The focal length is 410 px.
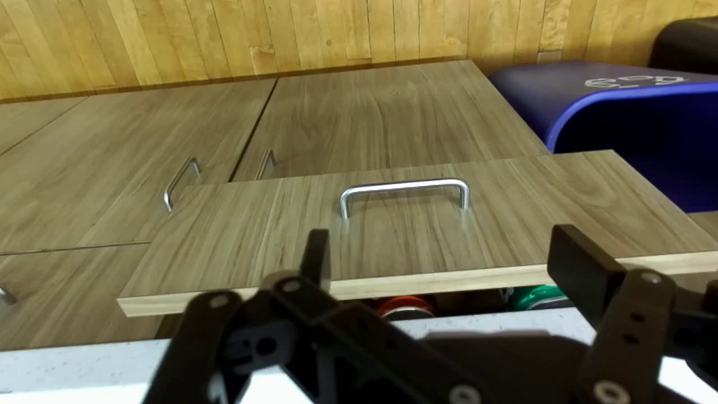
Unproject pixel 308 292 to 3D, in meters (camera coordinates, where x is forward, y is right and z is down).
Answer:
(0.113, -0.015, 0.025)

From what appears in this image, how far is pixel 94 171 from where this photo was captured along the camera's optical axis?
1.994 ft

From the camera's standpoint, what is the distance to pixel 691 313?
0.11 m

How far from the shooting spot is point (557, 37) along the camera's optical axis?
96.1cm

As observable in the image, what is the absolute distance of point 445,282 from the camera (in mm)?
282

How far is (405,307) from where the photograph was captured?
30.5 centimetres

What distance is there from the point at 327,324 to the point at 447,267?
20.1cm

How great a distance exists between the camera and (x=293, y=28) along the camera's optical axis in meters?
0.94

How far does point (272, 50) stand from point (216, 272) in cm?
78.8

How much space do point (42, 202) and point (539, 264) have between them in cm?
60.5

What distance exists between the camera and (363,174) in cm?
39.0

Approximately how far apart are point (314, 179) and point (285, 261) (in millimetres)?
109

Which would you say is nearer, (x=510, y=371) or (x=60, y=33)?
(x=510, y=371)

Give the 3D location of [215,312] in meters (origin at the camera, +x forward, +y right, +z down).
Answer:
(0.104, -0.037, 0.028)

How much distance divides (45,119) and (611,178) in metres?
0.97

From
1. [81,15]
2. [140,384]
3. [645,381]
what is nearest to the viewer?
[645,381]

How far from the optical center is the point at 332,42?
95.8cm

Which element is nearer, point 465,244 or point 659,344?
point 659,344

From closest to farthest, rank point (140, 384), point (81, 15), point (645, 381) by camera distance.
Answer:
point (645, 381), point (140, 384), point (81, 15)

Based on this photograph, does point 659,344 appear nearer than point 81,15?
Yes

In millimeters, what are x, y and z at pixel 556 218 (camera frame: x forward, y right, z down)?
(313, 148, 13)

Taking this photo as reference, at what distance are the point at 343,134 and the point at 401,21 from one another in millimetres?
443

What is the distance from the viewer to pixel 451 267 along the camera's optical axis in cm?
28.0
